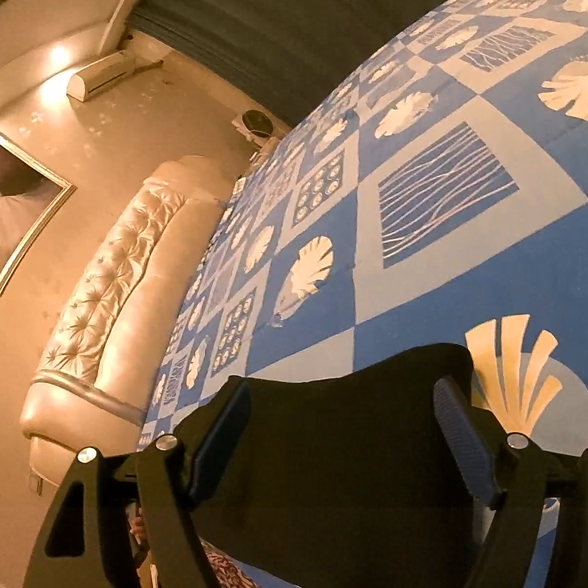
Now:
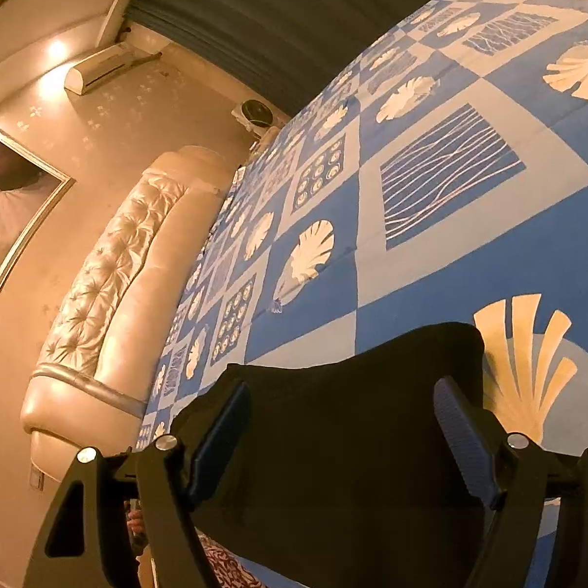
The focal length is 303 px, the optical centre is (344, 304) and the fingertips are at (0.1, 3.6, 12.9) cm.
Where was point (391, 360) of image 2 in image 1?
[387, 377]
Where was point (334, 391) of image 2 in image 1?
[332, 406]
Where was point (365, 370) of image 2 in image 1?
[364, 383]
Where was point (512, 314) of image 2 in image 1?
[502, 333]
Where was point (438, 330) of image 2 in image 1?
[431, 350]
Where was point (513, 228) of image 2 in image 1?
[506, 249]
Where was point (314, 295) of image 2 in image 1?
[313, 311]
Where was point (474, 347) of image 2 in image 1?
[465, 364]
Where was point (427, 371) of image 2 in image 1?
[423, 385]
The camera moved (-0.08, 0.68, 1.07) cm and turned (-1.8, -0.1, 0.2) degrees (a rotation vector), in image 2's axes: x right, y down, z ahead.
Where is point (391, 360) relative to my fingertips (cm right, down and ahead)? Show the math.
In image 1: (387, 377)
Lens distortion: small
Corrected for the turn = (387, 377) rotated by (1.8, 0.1, -0.2) degrees = (387, 367)
Parallax in y = 367 - 360 = 7 px, too small to triangulate
Depth ~ 19.0 cm
Right of the camera ~ 3.1 cm
Down from the camera ~ 3.6 cm
Offset = (right, down, depth) - fingertips = (3.1, 3.6, 19.0) - (0.1, 3.6, 12.9) = (3.0, 0.0, 6.1) cm
Would the fingertips close on that exact spot? no
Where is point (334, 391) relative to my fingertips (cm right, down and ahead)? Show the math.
In image 1: (332, 406)
Lens distortion: small
Corrected for the turn = (332, 406) rotated by (1.8, 0.1, -0.2) degrees = (333, 396)
Parallax in y = 396 - 391 = 5 px, too small to triangulate
Depth ~ 21.9 cm
Right of the camera ~ -0.8 cm
Down from the camera ~ 6.5 cm
Offset = (right, down, depth) - fingertips = (-0.8, 6.5, 21.9) - (0.1, 3.6, 12.9) = (-0.9, 2.9, 9.0) cm
Would the fingertips close on that exact spot? no
